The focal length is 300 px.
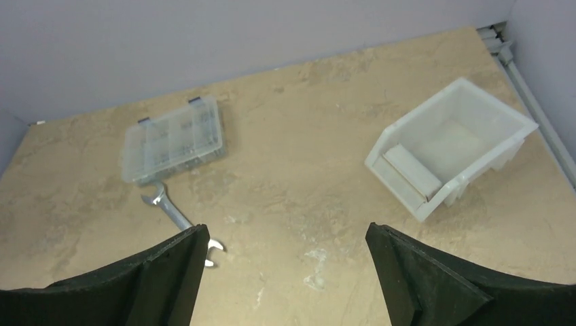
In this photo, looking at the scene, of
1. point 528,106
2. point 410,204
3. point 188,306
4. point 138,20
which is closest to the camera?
point 188,306

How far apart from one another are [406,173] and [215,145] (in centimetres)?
33.2

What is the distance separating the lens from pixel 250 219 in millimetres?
485

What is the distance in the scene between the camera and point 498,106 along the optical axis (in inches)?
15.48

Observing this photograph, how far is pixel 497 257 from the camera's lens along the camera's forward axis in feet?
1.223

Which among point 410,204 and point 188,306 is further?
point 410,204

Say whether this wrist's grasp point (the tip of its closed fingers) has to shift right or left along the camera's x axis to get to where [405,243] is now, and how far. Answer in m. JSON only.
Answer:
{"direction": "right", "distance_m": 0.043}

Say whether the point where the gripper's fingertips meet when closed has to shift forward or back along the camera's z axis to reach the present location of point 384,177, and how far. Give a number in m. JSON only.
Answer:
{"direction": "forward", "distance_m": 0.280}

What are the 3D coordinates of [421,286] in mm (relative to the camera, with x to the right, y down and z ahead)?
(40, 38, 92)

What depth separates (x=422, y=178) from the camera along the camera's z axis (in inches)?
15.34

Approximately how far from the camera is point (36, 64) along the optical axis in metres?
0.626

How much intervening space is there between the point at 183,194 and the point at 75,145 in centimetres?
36.7

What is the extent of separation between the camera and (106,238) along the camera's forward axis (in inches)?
21.05

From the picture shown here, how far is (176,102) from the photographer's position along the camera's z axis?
683 mm

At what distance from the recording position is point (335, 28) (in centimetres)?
57.7

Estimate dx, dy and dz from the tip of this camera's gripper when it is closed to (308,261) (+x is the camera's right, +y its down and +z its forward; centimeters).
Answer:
(2.3, 11.1, 27.9)

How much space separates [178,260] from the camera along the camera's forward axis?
109 millimetres

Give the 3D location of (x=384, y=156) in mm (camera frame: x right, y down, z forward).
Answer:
(130, -15, 421)

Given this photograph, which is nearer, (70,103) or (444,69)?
(444,69)

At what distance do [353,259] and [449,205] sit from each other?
156 mm

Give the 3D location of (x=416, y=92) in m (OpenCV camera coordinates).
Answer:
(0.223, -0.136, 0.534)

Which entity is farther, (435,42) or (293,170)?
(435,42)

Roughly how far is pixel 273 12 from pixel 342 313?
1.690 feet

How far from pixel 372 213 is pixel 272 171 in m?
0.186

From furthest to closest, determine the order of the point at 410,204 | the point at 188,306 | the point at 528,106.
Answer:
1. the point at 528,106
2. the point at 410,204
3. the point at 188,306

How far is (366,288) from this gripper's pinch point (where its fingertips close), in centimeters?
29.5

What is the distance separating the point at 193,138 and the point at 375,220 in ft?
1.191
